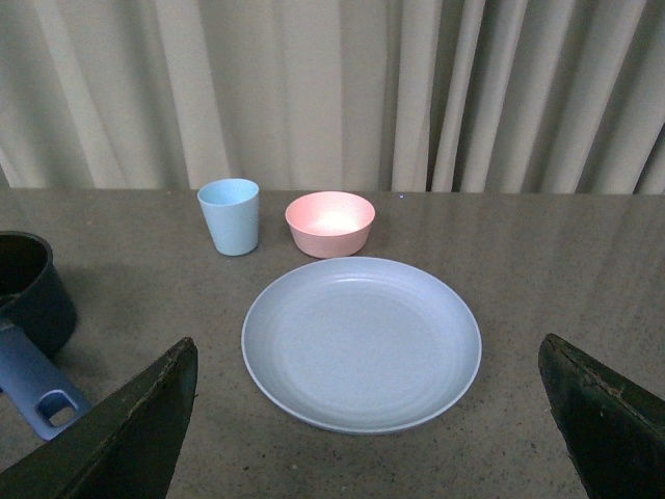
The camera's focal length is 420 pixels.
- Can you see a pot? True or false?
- true
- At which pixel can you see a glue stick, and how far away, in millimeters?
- I can't find the glue stick in this picture.
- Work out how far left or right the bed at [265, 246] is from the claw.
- I can't answer that: there isn't a bed in the photo.
